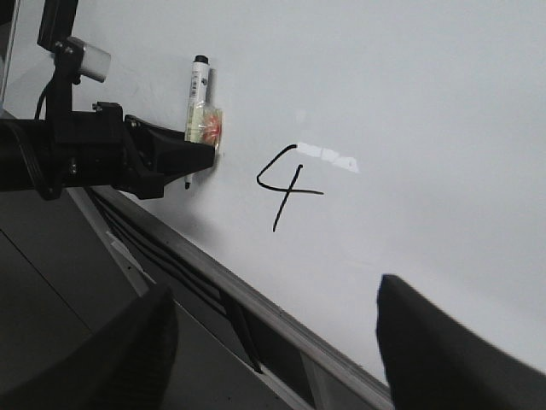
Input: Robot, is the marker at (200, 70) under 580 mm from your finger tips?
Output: Yes
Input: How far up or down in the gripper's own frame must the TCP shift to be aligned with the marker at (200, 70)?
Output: 42 mm up
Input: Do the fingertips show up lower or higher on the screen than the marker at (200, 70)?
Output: Lower
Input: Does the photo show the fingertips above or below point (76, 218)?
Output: Below
